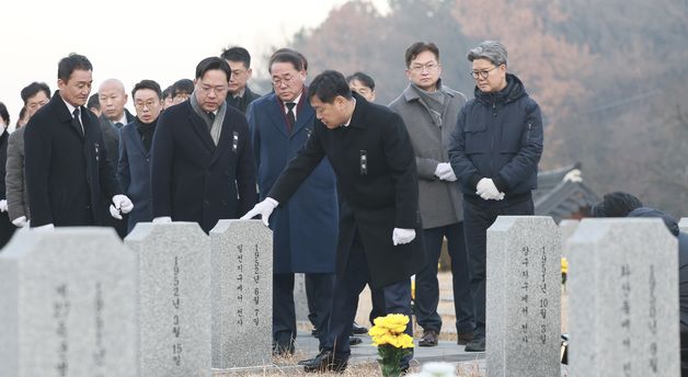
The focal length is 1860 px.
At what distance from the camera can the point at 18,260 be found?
21.5ft

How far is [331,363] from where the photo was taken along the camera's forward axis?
1171cm

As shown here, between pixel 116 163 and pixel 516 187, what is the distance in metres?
4.55

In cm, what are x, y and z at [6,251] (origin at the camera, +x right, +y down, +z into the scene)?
(-123, 23, 678)

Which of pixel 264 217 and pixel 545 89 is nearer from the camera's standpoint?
pixel 264 217

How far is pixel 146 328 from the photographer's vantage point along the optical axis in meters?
9.93

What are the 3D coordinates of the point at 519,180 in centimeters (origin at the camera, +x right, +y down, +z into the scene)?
(123, -6, 1305)

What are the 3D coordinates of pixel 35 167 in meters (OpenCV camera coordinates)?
(-1.98, -0.14, 11.97)

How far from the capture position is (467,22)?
79.2 meters

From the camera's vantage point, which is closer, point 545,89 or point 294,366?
point 294,366

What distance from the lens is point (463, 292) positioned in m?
14.6

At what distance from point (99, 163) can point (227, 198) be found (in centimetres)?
95

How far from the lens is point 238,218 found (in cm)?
1322

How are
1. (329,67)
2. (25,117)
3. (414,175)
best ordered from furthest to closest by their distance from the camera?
(329,67) > (25,117) > (414,175)

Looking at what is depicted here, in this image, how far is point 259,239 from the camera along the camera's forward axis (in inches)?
487

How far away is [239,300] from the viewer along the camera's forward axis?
1228 cm

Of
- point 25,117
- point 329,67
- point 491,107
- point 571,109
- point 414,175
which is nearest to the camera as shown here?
point 414,175

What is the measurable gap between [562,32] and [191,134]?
205ft

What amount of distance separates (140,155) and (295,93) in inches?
66.1

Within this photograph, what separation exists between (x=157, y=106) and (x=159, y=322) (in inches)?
202

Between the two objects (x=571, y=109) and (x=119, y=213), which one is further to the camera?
(x=571, y=109)

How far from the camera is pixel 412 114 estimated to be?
1474 cm

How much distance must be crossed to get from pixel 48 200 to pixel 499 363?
10.3 ft
